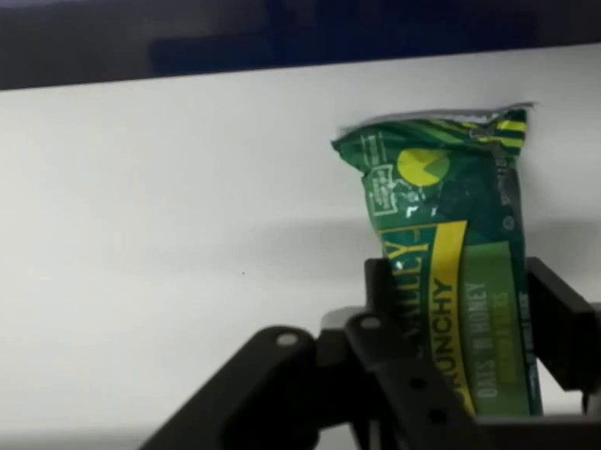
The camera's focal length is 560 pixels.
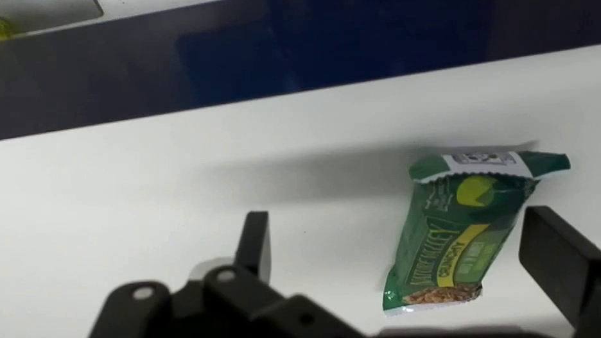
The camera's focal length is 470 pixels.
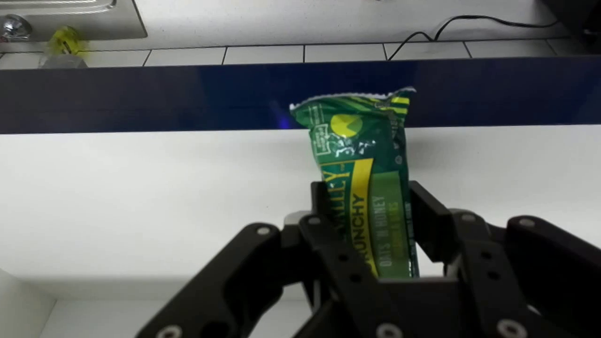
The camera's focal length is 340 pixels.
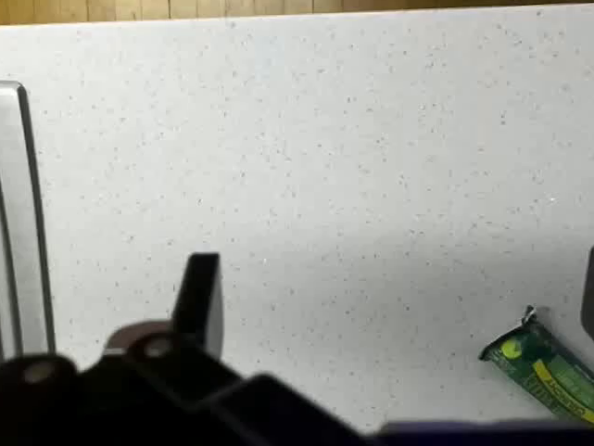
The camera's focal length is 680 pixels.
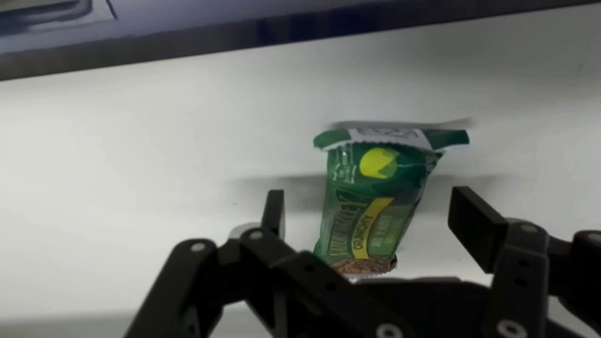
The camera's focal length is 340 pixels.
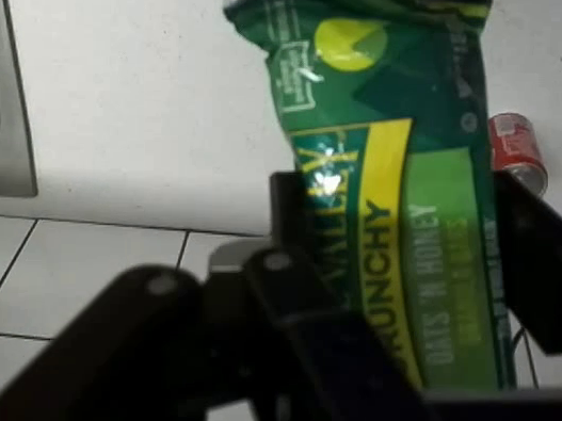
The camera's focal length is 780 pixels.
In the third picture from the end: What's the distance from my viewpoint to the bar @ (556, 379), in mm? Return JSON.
{"result_mm": 489}

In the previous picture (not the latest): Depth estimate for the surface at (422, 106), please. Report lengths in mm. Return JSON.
{"result_mm": 138}

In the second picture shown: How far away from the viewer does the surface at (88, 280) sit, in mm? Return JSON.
{"result_mm": 264}

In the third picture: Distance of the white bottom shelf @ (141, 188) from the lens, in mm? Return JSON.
{"result_mm": 267}

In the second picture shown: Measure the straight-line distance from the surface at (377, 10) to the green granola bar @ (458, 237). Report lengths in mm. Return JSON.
{"result_mm": 98}

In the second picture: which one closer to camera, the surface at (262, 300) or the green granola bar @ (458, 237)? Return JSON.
{"result": "surface at (262, 300)"}

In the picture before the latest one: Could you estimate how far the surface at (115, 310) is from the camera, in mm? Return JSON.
{"result_mm": 301}

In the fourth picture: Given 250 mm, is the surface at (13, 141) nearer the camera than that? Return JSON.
{"result": false}

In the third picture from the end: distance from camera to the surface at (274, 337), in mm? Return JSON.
{"result_mm": 537}

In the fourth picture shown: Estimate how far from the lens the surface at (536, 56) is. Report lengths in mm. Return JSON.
{"result_mm": 464}

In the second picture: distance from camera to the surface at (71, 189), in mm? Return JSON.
{"result_mm": 201}

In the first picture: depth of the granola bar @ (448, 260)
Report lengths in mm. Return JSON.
{"result_mm": 148}

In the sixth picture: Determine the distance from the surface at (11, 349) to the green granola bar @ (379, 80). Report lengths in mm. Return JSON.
{"result_mm": 785}

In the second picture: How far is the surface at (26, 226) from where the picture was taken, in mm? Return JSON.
{"result_mm": 222}

